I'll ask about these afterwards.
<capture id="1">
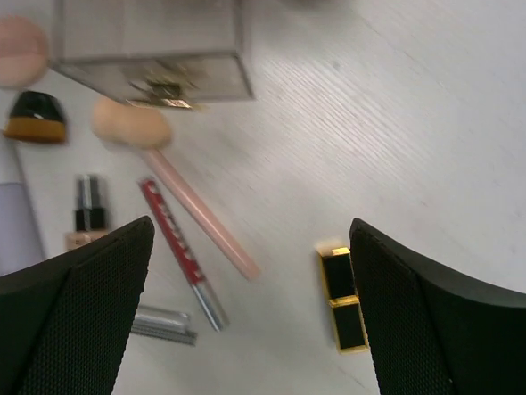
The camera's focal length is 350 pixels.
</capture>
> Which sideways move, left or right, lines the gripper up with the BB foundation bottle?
left
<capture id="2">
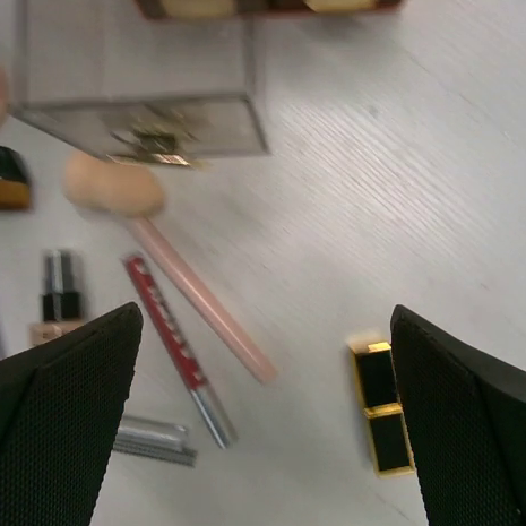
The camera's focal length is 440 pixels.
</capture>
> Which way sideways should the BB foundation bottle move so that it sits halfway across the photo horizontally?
right
